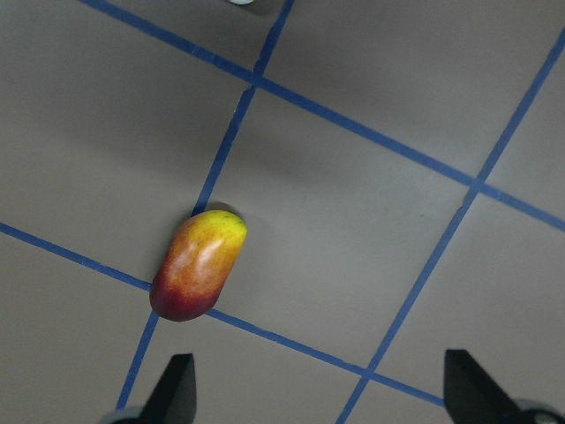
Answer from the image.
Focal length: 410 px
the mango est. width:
58 mm
